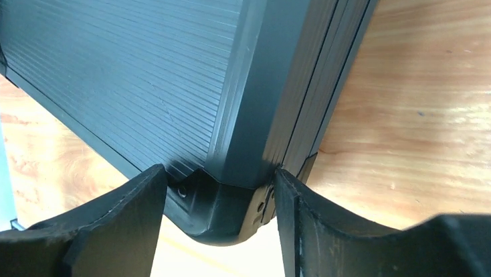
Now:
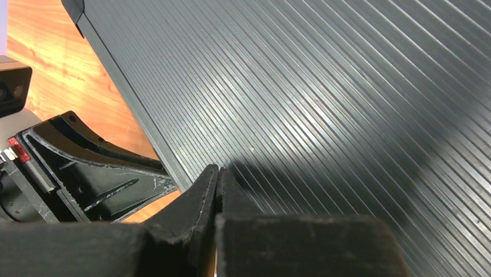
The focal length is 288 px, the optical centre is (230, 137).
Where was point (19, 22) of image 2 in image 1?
[3, 98]
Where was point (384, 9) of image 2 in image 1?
out of view
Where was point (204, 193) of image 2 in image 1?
on the gripper
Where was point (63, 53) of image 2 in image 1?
[33, 108]
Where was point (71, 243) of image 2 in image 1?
on the gripper
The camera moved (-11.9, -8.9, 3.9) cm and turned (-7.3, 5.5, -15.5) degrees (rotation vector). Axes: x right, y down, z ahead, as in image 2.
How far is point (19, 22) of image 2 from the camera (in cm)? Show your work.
In image 1: (3, 98)
Lens distortion: small
Corrected for the turn = (3, 98) rotated by (7.3, -5.5, 15.5) degrees = (-29, -17)
Disparity in x = -29 - 19 = -48 px
Pixels from centre = -29 - 230 = -259 px
Depth = (focal length * move right - pixels from centre * move ahead) / disparity = (288 * (-11.9) - (-259) * 3.9) / (-48) = (-3427.2 - (-1010.1)) / (-48) = -2417.1 / (-48) = 50.4 cm
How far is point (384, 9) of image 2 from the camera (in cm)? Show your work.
In image 1: out of view, so can't triangulate
Depth by eye: about 10.4 cm
